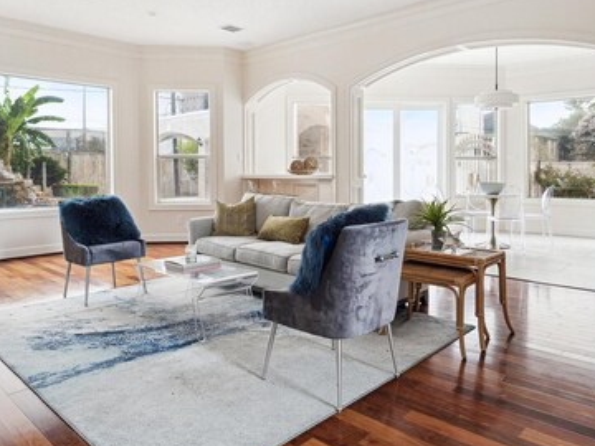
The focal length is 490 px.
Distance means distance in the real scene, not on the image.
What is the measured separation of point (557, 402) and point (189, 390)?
6.27 feet

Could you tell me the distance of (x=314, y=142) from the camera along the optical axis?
8.58 metres

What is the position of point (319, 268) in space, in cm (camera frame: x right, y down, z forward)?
(12, 22, 254)

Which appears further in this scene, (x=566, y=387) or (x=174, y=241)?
(x=174, y=241)

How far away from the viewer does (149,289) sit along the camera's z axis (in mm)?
4874

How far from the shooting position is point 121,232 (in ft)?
16.6

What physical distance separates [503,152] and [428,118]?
58.0 inches

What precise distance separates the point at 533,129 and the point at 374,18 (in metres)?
4.11

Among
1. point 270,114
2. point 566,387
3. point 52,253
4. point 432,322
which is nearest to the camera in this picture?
point 566,387

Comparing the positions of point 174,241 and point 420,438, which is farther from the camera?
point 174,241

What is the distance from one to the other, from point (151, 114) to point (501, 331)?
599 cm

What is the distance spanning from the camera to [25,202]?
22.7 feet

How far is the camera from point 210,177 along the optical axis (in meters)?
7.80

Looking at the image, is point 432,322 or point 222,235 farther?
point 222,235

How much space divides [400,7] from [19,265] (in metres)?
5.56

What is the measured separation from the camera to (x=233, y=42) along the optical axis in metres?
7.20

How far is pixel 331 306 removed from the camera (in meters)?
2.52

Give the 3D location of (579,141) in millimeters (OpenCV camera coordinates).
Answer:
(4724, -1376, 7904)

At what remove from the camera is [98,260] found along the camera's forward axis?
451 centimetres

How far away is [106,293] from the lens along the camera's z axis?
15.8ft

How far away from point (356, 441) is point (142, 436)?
0.95 metres

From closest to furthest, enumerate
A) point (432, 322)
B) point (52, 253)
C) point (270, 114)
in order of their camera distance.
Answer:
point (432, 322) → point (52, 253) → point (270, 114)

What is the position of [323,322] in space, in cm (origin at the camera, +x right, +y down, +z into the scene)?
(14, 50, 256)
